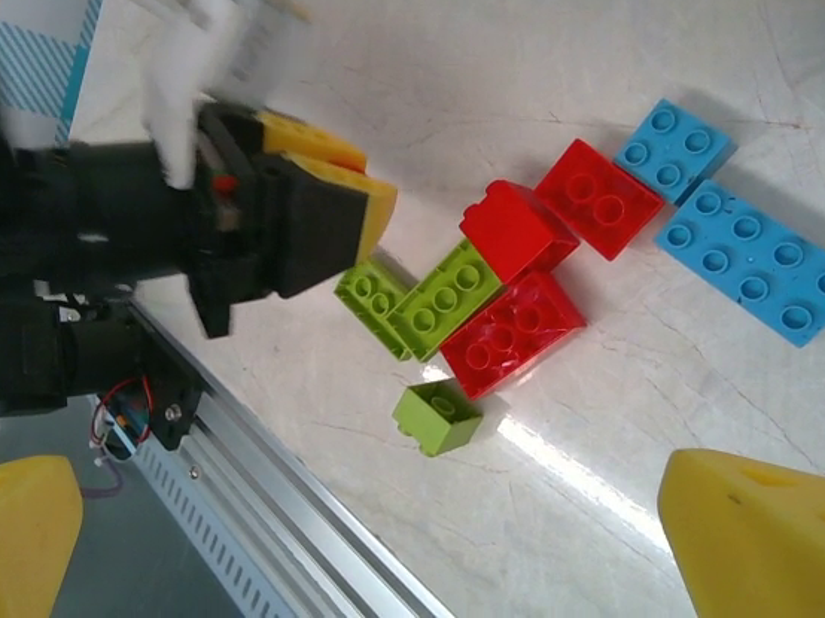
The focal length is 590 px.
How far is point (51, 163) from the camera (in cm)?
20.4
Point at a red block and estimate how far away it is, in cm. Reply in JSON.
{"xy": [597, 200], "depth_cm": 25.1}
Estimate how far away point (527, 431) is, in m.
0.288
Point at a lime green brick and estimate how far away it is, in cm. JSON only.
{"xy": [462, 283], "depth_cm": 30.2}
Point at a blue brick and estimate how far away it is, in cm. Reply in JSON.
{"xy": [767, 268], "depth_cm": 21.2}
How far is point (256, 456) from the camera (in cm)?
41.6
